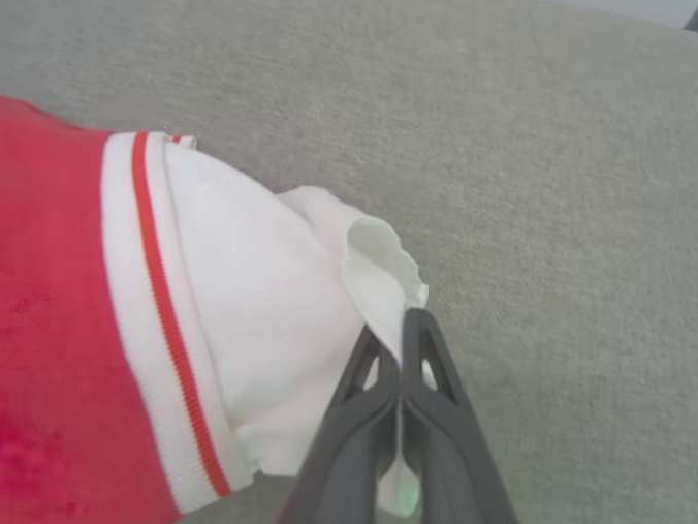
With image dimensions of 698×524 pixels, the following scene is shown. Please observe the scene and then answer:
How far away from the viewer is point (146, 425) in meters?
0.146

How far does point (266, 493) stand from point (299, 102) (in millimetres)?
154

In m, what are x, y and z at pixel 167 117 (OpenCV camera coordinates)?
(-0.075, -0.060, 0.218)

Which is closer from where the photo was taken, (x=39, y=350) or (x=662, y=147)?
(x=39, y=350)

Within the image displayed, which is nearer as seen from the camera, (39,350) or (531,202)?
(39,350)

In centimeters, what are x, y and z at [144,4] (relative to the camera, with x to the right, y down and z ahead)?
(-9.9, -12.4, 24.9)

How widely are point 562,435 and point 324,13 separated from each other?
0.220 metres

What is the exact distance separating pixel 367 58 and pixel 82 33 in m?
0.130

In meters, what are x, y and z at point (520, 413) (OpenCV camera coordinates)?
(0.060, 0.053, 0.179)

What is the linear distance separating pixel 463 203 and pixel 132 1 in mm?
187

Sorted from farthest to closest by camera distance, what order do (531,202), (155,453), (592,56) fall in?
(592,56), (531,202), (155,453)

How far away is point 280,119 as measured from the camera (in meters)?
0.221

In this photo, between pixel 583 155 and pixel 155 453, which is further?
pixel 583 155

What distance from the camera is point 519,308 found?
0.193 metres

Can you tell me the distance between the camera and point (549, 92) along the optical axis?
241 millimetres

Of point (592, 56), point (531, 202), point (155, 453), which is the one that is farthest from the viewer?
point (592, 56)

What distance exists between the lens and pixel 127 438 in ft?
0.485

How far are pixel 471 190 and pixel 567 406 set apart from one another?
0.300 feet

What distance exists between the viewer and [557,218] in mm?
209

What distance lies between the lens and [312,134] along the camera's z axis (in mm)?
219

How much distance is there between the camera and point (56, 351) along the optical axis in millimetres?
154

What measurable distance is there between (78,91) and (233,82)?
0.209 ft

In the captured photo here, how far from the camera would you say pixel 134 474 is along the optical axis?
0.149 meters
